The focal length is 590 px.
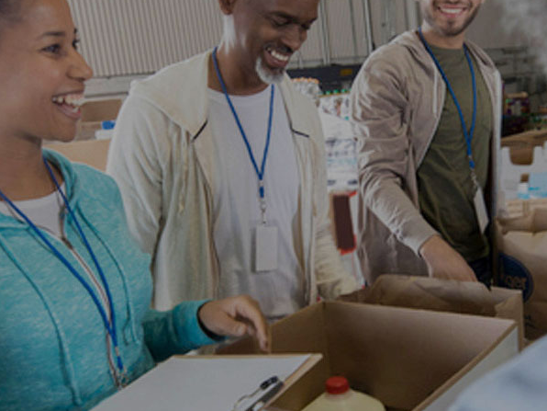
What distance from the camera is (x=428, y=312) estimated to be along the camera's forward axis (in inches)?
40.3

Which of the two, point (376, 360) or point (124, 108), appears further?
point (124, 108)

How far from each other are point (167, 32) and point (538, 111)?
4.69m

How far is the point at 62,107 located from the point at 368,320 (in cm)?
65

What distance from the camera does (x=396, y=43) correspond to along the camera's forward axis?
5.63 ft

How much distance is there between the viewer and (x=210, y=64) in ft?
4.97

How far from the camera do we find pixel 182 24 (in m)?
5.84

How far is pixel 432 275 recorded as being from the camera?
138cm

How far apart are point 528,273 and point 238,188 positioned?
0.71m

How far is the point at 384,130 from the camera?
1.62 meters

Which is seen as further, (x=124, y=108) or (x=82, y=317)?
(x=124, y=108)

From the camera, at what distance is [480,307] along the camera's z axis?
112 centimetres

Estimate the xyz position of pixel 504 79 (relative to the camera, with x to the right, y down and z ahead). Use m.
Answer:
(3.08, -1.68, 7.73)

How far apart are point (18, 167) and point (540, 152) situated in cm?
291

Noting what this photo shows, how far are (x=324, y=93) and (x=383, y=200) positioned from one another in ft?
13.4

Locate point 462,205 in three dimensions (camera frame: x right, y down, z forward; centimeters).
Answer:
(54, 0, 167)

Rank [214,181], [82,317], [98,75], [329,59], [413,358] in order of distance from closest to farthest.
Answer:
[82,317] < [413,358] < [214,181] < [98,75] < [329,59]

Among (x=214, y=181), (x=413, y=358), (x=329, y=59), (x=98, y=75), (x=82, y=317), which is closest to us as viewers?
(x=82, y=317)

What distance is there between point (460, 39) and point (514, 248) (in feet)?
2.30

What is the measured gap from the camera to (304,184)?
5.00 feet

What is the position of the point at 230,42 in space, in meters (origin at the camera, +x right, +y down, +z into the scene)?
(-0.10, -0.40, 1.47)

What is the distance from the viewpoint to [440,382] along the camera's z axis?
1.04m

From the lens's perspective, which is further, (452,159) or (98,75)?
(98,75)
